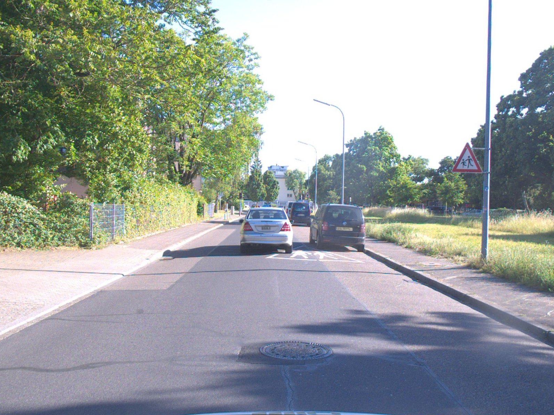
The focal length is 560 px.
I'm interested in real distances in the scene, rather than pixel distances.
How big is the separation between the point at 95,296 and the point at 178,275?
3.17 m

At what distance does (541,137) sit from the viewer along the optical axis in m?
58.3

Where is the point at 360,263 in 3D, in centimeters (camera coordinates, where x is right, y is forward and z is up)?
(242, 1618, -153)

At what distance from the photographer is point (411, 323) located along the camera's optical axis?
789 centimetres

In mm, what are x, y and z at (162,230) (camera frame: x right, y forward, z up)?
(-5902, 28705, -1114)

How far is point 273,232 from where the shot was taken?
1682cm

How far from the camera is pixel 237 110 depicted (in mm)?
39849

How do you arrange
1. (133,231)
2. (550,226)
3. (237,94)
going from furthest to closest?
(237,94), (550,226), (133,231)

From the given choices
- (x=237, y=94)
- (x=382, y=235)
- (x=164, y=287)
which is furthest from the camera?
(x=237, y=94)

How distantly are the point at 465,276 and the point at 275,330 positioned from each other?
7167 millimetres

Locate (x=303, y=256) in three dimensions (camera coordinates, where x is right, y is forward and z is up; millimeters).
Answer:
(804, 17239, -1451)

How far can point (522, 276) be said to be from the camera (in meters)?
12.1

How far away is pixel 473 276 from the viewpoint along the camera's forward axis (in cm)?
1299

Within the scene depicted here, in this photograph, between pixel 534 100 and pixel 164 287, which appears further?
pixel 534 100

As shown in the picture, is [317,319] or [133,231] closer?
[317,319]

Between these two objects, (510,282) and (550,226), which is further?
(550,226)

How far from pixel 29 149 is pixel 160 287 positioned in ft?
29.2

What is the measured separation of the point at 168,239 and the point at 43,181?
741 centimetres

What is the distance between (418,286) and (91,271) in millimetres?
7426

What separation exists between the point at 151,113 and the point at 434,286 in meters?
29.8

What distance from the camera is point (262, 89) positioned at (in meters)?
39.4

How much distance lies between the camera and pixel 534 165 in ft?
165

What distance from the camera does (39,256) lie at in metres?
15.0
